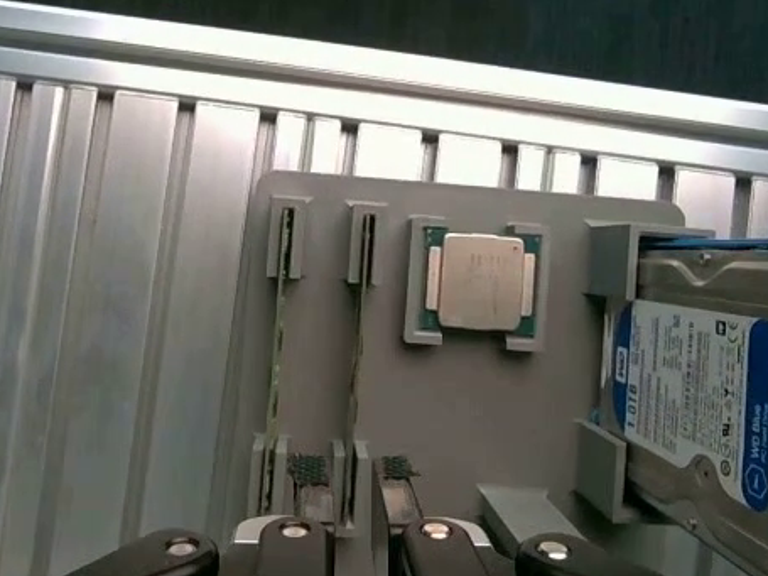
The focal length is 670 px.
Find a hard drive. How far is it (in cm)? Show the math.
Location: (731, 374)
Opposite edges: (730, 252), (730, 558)
Size in the image = 558 - 252 = 306 px
Real size: about 9.9 cm
Depth = focal length * real size / size in the image = 670 * 9.9 / 306 = 21.7 cm
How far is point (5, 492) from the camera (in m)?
0.31
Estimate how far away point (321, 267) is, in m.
0.31
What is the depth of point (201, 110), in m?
0.32
